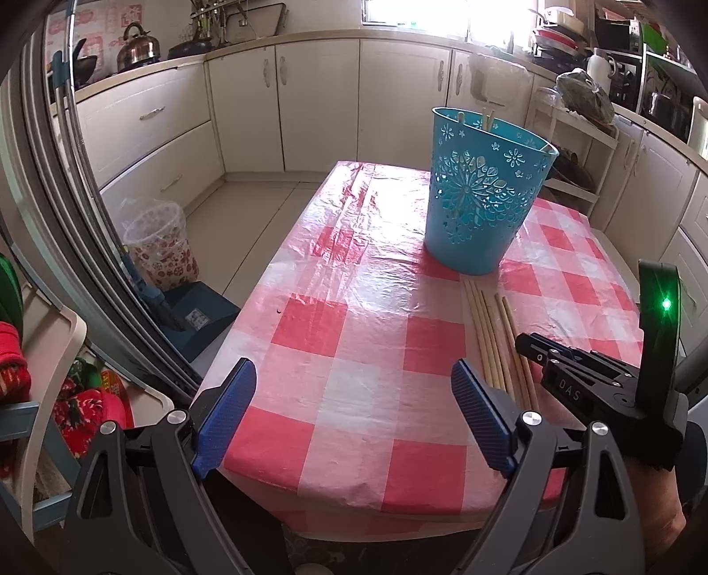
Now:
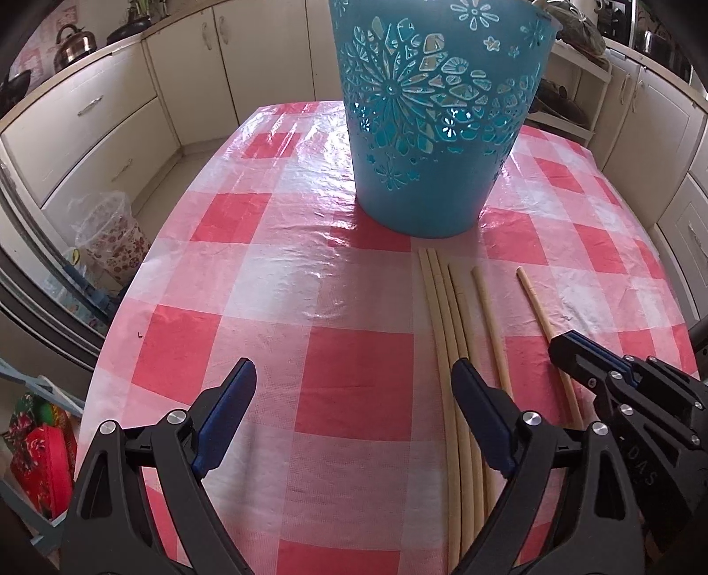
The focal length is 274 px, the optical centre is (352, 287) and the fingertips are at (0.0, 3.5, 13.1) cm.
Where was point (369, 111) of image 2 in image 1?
[451, 198]
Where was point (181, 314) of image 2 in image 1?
[315, 300]
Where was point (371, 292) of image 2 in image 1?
[440, 301]
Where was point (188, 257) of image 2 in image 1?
[312, 265]
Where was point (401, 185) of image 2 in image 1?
[460, 241]
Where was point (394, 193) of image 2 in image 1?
[455, 245]
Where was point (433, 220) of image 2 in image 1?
[474, 264]
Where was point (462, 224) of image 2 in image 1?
[489, 268]
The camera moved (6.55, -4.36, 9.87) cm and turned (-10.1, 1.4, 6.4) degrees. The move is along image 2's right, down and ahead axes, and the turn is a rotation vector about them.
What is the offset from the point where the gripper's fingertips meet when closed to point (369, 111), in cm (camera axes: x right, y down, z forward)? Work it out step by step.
Match in image 1: (451, 198)
Lens distortion: too large to triangulate
Depth by eye ≈ 11.8 cm
Right of the camera ≈ 0.9 cm
Down from the camera ≈ -9.0 cm
From the fingertips = (right, down, depth) - fingertips = (0.9, -9.0, 11.8) - (0.0, 3.5, 13.1) = (0.9, -12.5, -1.3) cm
Between the fingers? no
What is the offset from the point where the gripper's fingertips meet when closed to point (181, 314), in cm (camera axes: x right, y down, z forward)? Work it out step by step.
Match in image 1: (315, 300)
Lens distortion: too large to triangulate
Depth by eye ≈ 14.5 cm
Right of the camera ≈ -10.6 cm
Down from the camera ≈ 1.6 cm
From the fingertips = (right, down, depth) - fingertips = (-10.6, 1.6, 14.5) - (0.0, 3.5, 13.1) = (-10.6, -1.9, 1.4) cm
Between the fingers? no
